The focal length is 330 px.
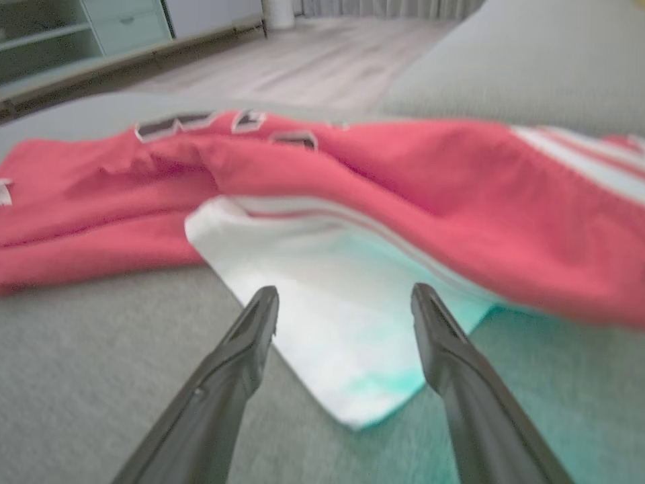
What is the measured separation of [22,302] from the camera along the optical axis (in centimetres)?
16.9

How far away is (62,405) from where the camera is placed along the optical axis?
0.409 ft

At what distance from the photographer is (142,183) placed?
19.8cm

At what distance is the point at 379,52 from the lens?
216.8cm

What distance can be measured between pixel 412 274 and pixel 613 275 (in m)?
0.068

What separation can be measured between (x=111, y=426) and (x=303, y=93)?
5.578 ft

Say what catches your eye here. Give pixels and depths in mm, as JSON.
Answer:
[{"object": "low cabinet", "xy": [57, 33], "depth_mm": 1649}, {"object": "garment", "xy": [420, 175], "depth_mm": 143}, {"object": "white sleeve", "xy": [326, 316], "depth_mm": 133}]

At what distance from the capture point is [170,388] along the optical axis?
123mm

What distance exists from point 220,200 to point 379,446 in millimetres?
125

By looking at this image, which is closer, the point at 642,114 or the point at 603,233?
the point at 603,233

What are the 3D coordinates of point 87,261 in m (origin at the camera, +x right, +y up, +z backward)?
(-0.116, -0.010, -0.168)

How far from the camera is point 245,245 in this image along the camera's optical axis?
6.18 inches

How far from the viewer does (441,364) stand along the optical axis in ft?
0.255

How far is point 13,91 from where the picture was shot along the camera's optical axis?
1.529m

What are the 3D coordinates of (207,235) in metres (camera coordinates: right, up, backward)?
(-0.053, 0.003, -0.157)

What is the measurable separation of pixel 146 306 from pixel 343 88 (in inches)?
66.18

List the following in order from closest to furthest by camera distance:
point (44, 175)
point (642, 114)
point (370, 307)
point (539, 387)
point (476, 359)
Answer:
point (476, 359) < point (539, 387) < point (370, 307) < point (44, 175) < point (642, 114)

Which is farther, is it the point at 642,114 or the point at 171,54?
the point at 171,54
